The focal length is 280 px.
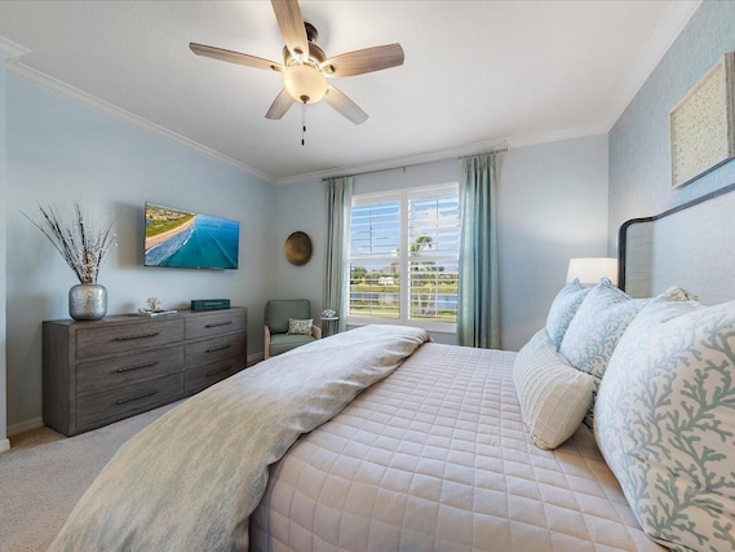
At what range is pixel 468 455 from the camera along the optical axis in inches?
31.1

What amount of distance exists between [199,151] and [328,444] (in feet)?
11.8

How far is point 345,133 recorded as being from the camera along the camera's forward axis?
9.58 feet

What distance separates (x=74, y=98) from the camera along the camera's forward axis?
2.39 meters

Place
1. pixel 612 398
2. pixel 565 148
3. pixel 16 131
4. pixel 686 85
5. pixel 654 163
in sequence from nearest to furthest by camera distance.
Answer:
pixel 612 398 < pixel 686 85 < pixel 654 163 < pixel 16 131 < pixel 565 148

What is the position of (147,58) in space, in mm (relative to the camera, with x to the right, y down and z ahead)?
(-1504, -1489, 1994)

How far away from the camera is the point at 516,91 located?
221 cm

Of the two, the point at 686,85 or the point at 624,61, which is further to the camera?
the point at 624,61

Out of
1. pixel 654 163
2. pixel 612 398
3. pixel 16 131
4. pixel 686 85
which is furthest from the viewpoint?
pixel 16 131

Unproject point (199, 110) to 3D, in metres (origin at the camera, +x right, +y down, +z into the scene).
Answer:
(-1.49, -1.47, 2.57)

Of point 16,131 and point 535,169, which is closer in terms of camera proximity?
point 16,131

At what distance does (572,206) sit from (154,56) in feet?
12.1

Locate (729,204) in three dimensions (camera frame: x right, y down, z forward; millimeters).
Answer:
(1484, -290, 1114)

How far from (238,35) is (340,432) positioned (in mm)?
2275

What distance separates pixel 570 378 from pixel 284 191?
4283 mm

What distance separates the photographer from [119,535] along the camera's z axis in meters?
0.79

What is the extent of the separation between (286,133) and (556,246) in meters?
3.00

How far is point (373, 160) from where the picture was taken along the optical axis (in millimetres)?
3599

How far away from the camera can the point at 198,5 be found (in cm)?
159

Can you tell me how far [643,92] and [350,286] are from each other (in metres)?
3.30

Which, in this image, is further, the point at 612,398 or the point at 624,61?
the point at 624,61

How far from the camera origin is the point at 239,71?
6.74ft

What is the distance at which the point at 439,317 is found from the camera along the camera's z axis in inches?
133
